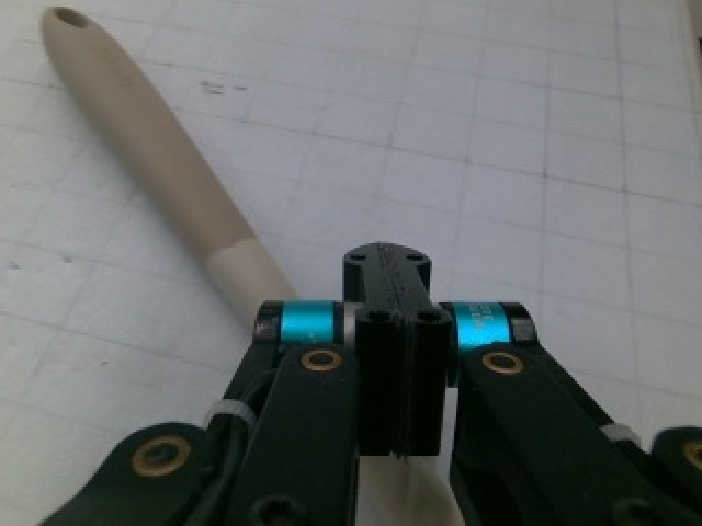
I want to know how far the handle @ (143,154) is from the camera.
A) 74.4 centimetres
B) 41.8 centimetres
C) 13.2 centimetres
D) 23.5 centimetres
C
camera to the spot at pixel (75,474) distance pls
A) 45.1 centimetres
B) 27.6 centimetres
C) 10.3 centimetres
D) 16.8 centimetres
C
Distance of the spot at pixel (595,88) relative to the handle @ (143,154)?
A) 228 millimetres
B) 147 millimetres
B
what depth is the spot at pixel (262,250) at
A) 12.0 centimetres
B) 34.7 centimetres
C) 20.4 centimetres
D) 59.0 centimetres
A
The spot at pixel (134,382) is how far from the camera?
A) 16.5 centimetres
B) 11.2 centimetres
B
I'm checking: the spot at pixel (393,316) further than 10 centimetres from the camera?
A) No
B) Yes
A
